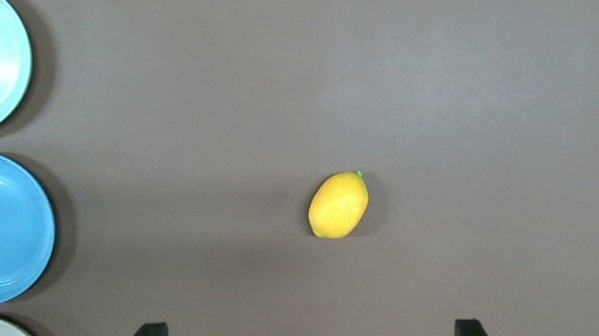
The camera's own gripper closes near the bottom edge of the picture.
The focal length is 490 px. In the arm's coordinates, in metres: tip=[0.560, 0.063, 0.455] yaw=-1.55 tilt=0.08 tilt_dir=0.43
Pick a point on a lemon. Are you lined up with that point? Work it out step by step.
Lemon: pixel (338, 205)
Going straight down, the gripper lands at: (344, 188)
Error right in the picture ~ -0.007 m
Error up in the picture ~ -0.020 m
Picture right, in the arm's axes = (cos(yaw), sin(yaw)) = (cos(-1.55), sin(-1.55)) = (0.021, -1.000)
Picture up, in the arm's axes = (-sin(yaw), cos(yaw)) = (1.000, 0.021)
Move = error right * picture right + error up * picture up = -0.007 * (0.021, -1.000) + (-0.020) * (1.000, 0.021) = (-0.020, 0.007) m
New position = tip + move = (0.560, 0.063) + (-0.020, 0.007) = (0.540, 0.070) m
Length of the move = sqrt((-0.020)**2 + 0.007**2) = 0.021 m
Lined up (within 0.02 m)? 0.021 >= 0.02, so no
